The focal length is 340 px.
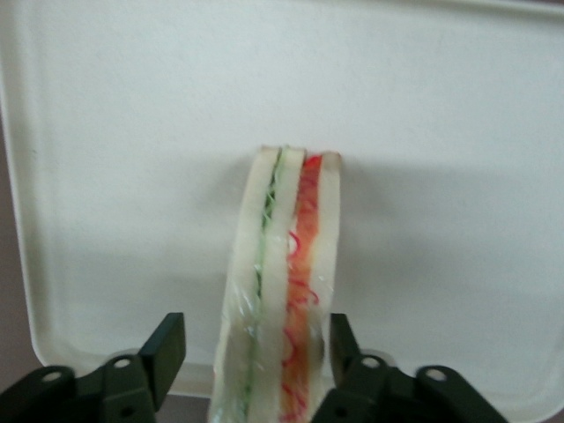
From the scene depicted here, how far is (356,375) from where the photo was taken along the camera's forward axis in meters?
0.105

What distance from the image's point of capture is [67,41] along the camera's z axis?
184mm

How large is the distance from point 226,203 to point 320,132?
0.234ft

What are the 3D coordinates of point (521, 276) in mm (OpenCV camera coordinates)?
(159, 40, 228)

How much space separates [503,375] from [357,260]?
0.150 meters

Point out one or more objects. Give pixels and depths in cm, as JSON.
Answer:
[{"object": "sandwich", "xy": [282, 292], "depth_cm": 14.7}, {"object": "tray", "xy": [133, 176], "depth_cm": 20.7}]

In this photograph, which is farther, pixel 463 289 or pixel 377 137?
pixel 463 289

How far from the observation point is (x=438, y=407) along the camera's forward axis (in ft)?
0.300

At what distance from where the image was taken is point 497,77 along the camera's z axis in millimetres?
190

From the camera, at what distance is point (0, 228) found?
0.711 ft

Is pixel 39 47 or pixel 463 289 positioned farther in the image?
pixel 463 289

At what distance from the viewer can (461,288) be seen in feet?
0.758

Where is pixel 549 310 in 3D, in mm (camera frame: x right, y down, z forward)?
(185, 66, 237)

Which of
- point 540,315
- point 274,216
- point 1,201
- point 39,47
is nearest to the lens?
point 274,216

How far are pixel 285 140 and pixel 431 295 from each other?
14.4 cm

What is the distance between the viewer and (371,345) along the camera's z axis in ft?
0.803

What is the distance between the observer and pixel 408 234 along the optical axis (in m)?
0.219

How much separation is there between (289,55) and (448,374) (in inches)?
6.56
